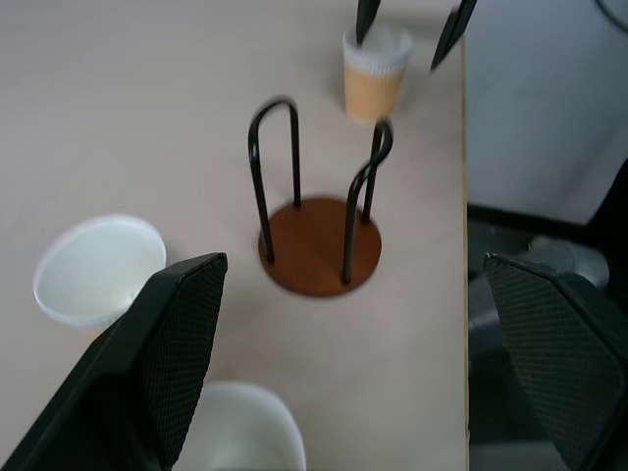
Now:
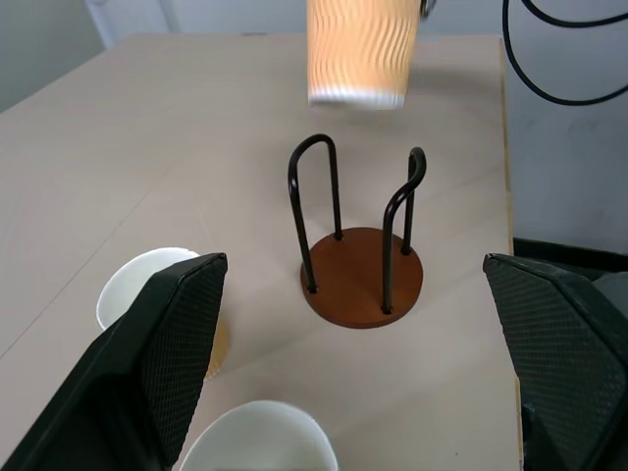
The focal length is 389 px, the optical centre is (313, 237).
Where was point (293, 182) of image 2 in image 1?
[255, 150]
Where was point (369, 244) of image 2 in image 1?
[329, 216]
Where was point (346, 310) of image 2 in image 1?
[306, 281]
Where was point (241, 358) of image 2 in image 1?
hidden
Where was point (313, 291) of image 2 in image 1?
[271, 261]
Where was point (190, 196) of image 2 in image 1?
[136, 157]
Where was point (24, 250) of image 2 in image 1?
out of view
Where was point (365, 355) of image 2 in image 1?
[325, 326]
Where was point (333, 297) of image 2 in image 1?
[292, 268]
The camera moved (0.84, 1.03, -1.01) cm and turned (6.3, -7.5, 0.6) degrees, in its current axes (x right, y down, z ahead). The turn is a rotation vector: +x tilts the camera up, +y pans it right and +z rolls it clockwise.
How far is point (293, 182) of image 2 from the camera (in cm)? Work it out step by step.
Match in image 1: (255, 150)
Lens distortion: small
Without the rotation = (255, 150) rotated by (-6.3, 7.5, -0.6) degrees = (306, 195)
Parallax in x = 306 - 293 = 13 px
Pixels from centre = 306 - 313 = -7 px
Depth = (focal length * move right - pixels from centre * move ahead) / parallax = (389 * 0.84 - (-7) * (-1.01)) / 13 = (326.76 - 7.07) / 13 = 319.69 / 13 = 24.6 cm
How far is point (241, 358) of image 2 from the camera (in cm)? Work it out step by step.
Match in image 1: hidden, so can't triangulate
Depth by eye: about 29.9 cm
